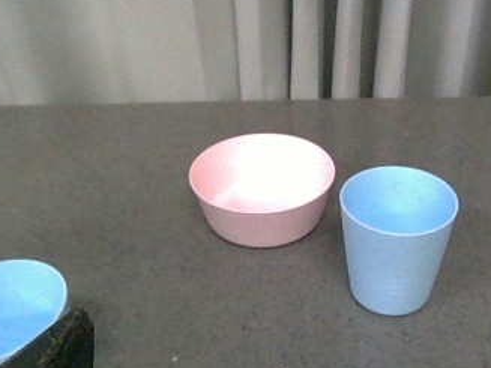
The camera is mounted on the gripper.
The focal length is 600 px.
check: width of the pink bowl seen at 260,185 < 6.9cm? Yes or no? No
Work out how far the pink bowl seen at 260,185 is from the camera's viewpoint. 0.553m
